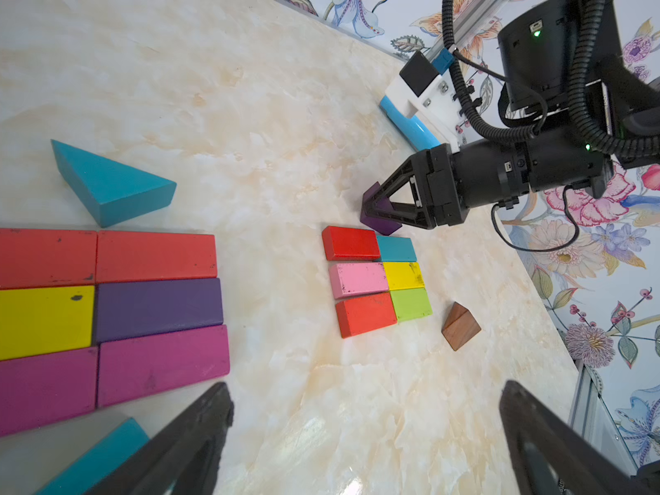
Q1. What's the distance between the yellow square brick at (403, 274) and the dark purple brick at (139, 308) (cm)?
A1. 22.7

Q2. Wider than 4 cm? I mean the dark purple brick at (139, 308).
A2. No

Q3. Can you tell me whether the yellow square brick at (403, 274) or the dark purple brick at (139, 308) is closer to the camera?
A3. dark purple brick

